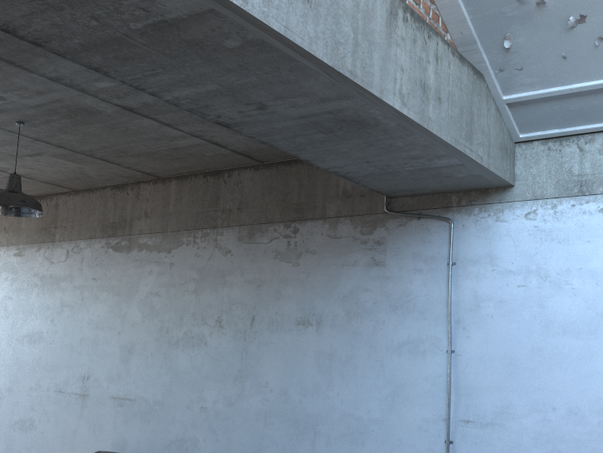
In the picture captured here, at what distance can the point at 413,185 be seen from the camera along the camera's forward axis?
5799 mm

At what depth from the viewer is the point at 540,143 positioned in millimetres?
5602

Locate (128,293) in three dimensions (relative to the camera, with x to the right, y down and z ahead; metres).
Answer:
(-1.85, 0.72, 7.97)

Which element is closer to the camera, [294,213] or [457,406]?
[457,406]

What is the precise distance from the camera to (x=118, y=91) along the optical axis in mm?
5430

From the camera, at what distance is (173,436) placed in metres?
7.25

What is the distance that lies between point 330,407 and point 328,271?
1187 mm

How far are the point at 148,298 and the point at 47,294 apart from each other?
5.52 ft

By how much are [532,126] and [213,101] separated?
264cm

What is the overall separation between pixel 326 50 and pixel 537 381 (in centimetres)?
310

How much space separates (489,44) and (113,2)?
287 centimetres

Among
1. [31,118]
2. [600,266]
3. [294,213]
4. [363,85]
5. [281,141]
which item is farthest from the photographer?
[294,213]

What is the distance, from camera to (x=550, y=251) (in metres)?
5.41

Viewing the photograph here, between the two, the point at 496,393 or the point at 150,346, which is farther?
the point at 150,346

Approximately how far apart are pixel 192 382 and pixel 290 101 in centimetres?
400

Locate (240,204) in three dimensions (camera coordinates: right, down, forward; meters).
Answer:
(-0.60, -0.21, 7.27)

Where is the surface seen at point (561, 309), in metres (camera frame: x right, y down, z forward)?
(1.91, 0.60, 5.29)

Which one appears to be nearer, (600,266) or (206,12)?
(206,12)

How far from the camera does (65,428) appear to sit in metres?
8.18

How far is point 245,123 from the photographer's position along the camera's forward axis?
14.7ft

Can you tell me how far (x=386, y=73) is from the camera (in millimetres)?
4014

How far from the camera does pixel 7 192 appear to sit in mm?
5996

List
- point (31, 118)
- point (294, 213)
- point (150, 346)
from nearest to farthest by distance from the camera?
point (31, 118), point (294, 213), point (150, 346)
